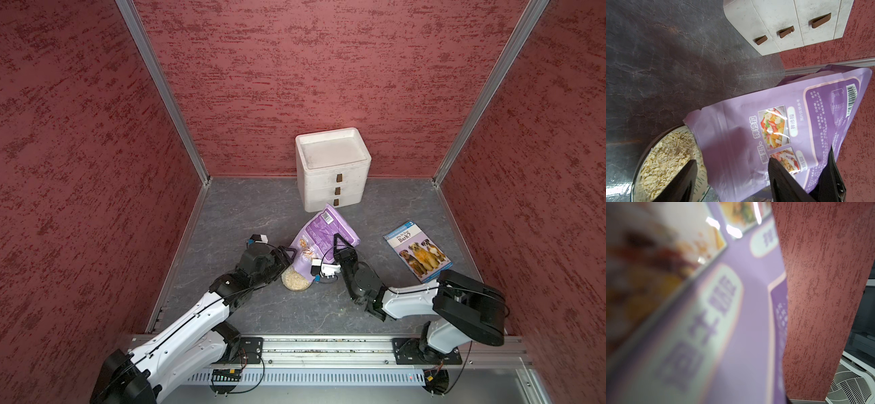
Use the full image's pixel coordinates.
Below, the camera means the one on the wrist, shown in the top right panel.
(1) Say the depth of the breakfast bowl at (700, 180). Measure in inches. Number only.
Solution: 7.0
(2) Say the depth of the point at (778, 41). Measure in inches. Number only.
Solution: 15.2
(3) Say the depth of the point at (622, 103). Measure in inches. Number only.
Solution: 5.2
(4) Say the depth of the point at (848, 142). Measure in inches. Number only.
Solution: 24.1
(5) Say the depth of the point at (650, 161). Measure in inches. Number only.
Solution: 5.0
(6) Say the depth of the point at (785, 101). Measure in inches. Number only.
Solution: 4.8
